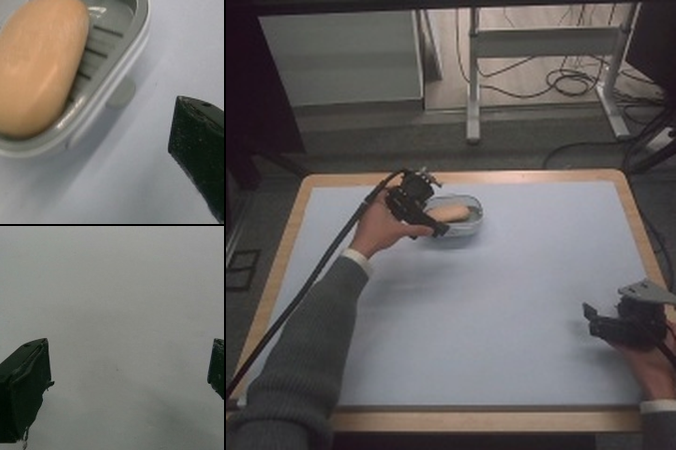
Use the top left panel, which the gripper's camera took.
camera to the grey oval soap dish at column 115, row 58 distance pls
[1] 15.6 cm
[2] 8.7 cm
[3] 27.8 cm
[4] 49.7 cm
1

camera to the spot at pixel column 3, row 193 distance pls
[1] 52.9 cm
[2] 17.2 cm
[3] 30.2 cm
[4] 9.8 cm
2

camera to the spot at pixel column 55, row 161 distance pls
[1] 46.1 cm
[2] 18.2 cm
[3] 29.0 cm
2

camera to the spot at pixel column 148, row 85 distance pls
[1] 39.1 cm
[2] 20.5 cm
2

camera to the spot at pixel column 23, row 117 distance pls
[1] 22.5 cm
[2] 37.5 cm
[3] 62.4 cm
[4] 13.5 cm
4

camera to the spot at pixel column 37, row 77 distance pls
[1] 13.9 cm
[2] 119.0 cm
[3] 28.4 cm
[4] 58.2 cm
1

